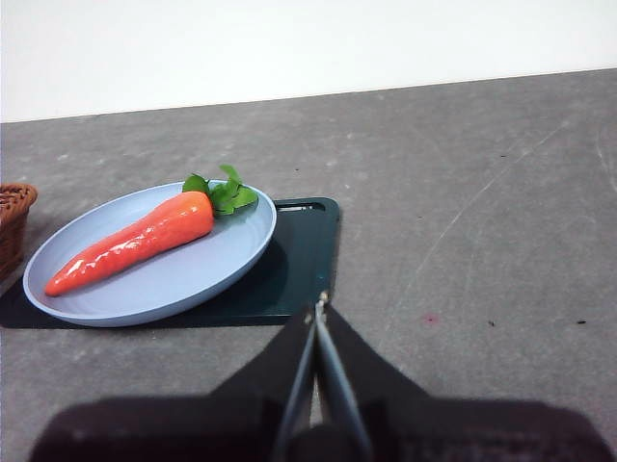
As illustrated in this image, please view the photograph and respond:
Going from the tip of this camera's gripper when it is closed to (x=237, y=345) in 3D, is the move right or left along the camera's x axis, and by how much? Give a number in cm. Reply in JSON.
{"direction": "left", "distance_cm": 5.4}

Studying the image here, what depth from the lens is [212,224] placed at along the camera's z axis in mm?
379

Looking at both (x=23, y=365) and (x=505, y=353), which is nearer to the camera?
(x=505, y=353)

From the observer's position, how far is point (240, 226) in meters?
0.391

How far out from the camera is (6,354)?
30.8cm

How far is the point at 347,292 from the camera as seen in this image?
1.044 feet

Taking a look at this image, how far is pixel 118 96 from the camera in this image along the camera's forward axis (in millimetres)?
782

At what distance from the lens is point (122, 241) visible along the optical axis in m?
0.347

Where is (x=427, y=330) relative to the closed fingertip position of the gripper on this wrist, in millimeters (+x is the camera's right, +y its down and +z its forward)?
(70, 35, 156)

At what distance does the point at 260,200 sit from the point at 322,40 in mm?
408

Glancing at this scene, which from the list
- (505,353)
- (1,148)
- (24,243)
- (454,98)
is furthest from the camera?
(1,148)

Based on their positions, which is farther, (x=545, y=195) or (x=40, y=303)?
(x=545, y=195)

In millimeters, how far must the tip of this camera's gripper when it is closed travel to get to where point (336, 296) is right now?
193

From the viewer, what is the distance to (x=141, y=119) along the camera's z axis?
742 mm

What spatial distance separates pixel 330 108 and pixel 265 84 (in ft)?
0.455

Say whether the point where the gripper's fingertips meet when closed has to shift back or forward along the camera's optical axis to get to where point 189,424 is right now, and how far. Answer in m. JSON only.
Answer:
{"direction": "back", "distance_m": 0.070}

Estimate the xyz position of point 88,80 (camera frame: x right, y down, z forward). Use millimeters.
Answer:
(-402, -264, 770)

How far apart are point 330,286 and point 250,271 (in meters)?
0.068

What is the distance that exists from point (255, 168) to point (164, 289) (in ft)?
0.727

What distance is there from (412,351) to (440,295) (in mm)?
54

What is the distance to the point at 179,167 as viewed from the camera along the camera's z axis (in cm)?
54.7

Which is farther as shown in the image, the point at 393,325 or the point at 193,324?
the point at 193,324

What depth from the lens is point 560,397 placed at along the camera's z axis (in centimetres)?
22.9

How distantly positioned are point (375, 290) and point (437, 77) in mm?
501

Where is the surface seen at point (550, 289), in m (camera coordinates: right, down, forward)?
(0.158, 0.040, 0.294)

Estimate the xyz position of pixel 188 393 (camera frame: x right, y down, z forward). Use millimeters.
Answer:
(-77, 99, 264)

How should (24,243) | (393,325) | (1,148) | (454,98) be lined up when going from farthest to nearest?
(1,148), (454,98), (24,243), (393,325)
